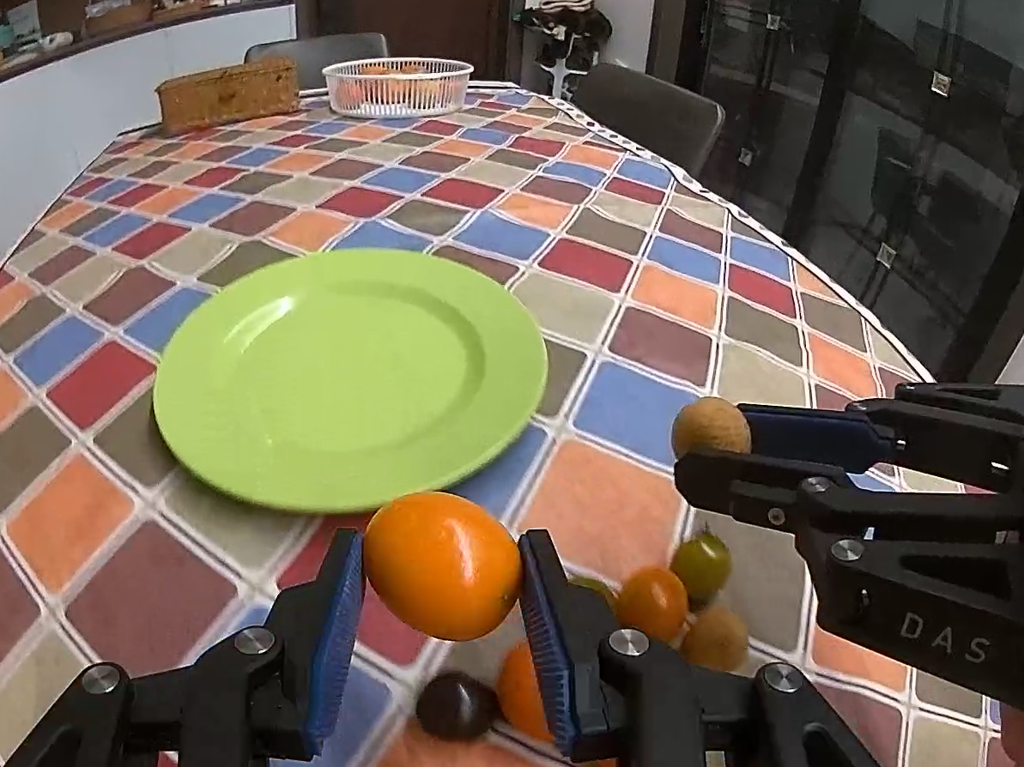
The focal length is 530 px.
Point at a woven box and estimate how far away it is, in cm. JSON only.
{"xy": [263, 87], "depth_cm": 75.4}
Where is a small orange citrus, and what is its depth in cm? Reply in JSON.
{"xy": [444, 564], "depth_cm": 10.4}
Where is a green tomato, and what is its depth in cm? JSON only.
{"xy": [701, 560], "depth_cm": 19.1}
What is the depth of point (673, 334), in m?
0.338
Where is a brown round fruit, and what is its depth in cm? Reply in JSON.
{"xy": [711, 420], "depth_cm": 14.4}
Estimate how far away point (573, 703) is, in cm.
6.5
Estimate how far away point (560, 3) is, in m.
1.634
